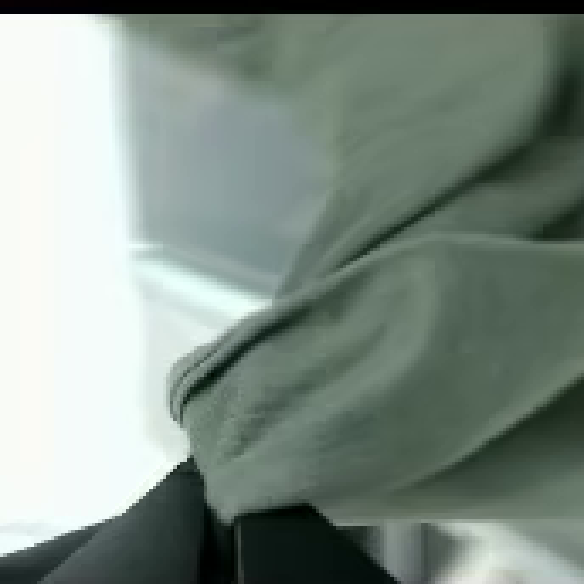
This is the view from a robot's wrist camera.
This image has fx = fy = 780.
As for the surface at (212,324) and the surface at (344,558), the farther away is the surface at (212,324).
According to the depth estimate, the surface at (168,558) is 129 millimeters from the camera.
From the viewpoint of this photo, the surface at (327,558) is 131 millimeters away.
